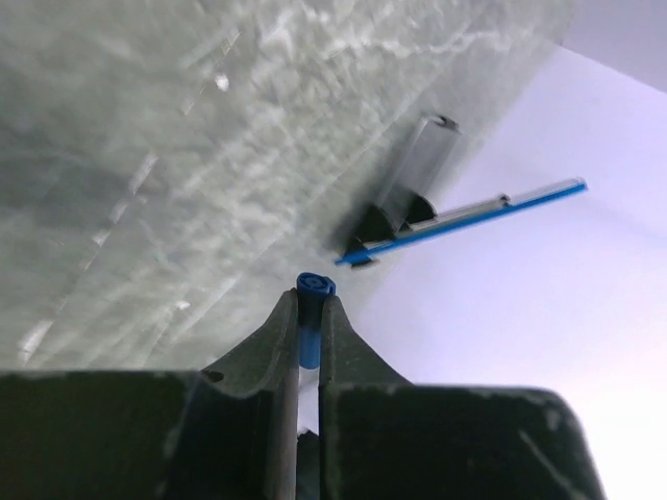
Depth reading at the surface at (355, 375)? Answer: 7.7 cm
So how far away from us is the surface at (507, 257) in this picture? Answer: 71.5 cm
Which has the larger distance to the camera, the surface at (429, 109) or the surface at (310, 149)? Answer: the surface at (429, 109)
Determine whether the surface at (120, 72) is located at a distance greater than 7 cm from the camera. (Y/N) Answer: Y
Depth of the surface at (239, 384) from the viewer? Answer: 7.0 cm
